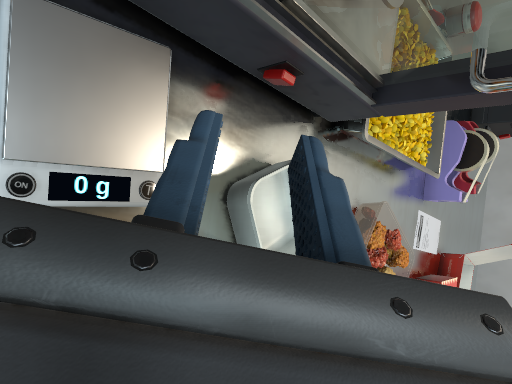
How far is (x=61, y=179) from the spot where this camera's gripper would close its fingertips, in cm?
13.8

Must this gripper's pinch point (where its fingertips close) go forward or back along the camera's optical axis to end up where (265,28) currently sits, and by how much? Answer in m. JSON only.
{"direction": "forward", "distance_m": 0.089}

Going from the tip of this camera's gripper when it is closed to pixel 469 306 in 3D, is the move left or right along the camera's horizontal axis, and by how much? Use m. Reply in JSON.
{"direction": "right", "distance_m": 0.045}

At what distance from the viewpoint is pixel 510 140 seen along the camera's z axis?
1418 mm

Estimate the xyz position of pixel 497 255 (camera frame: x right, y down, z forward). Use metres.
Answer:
(0.583, 0.153, 0.801)

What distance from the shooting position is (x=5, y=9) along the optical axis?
0.610 feet

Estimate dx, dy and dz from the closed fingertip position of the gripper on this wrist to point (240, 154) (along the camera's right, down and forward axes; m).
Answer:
(-0.016, -0.016, 0.186)

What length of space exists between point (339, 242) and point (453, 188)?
691 millimetres

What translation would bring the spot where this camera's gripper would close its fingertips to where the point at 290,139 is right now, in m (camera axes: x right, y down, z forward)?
(0.040, -0.040, 0.240)

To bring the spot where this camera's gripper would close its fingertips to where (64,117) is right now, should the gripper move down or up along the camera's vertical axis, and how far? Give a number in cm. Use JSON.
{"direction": "up", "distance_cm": 2.4}

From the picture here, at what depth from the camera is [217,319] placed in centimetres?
5.4

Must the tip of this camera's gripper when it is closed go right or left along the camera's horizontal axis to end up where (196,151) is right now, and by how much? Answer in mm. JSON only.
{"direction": "left", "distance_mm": 21}

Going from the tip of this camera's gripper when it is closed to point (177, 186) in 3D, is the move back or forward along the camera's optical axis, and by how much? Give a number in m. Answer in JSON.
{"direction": "back", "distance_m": 0.055}

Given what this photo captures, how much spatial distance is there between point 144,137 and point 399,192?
1.708 ft

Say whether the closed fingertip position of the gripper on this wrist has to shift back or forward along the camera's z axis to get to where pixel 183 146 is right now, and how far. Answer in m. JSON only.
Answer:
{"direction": "back", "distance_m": 0.038}

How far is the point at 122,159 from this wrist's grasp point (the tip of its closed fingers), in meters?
0.126

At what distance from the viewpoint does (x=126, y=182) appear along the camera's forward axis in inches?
9.45

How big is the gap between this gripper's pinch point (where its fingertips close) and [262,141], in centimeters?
21.0

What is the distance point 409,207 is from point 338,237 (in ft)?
2.083

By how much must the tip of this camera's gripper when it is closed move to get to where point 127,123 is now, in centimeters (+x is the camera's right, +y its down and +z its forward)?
(-9.1, -2.6, 8.3)
